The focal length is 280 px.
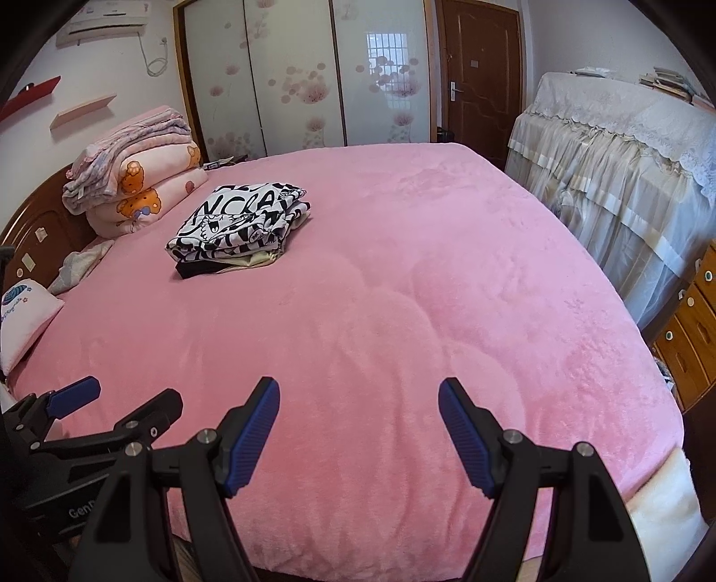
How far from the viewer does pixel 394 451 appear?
0.259 meters

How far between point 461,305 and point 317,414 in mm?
262

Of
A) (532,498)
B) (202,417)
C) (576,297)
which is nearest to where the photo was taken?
(532,498)

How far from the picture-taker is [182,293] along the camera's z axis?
499mm

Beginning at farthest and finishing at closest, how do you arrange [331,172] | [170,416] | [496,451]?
1. [331,172]
2. [170,416]
3. [496,451]

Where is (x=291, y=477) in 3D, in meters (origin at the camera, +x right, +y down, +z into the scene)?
(-0.073, 0.179, 0.244)

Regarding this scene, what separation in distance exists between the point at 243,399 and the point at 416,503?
24.2 cm

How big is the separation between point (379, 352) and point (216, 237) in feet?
1.388

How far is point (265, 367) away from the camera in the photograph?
350 mm

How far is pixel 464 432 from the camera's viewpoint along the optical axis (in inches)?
3.51

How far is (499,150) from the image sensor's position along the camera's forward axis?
2.315 m

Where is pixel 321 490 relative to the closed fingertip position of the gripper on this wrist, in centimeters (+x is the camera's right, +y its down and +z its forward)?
(-4.1, 15.0, 10.3)

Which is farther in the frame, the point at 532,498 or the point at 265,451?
the point at 265,451

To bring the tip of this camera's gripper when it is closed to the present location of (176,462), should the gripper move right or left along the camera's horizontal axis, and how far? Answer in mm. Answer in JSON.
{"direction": "left", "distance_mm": 65}

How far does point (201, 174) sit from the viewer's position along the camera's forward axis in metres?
1.255

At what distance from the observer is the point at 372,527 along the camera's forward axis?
0.202 metres

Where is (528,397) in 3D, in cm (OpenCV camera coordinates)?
(20.8, 11.1, 27.9)

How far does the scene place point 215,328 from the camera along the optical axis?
41.3 centimetres

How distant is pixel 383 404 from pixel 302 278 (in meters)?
0.284

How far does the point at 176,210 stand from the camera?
3.200 feet

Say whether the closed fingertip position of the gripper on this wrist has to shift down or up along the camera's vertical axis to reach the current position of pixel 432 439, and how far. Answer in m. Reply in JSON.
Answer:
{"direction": "down", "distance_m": 0.105}

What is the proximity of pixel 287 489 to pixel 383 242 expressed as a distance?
1.552 feet

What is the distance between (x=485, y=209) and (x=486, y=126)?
7.999 feet

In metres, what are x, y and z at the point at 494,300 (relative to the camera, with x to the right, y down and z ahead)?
(0.216, -0.012, 0.403)

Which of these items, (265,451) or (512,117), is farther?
(512,117)

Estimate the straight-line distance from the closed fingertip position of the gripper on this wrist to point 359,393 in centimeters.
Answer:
19.6

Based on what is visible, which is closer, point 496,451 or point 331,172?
point 496,451
